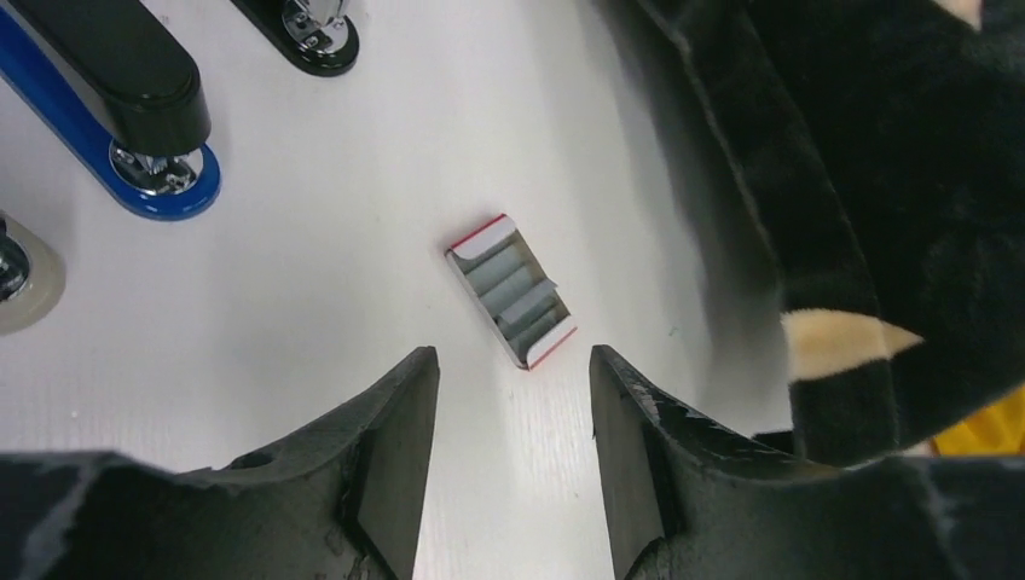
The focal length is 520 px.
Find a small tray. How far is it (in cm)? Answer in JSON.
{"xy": [492, 260], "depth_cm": 26.1}
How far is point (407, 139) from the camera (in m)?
0.257
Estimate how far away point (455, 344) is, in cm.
24.6
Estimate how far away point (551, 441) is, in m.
0.262
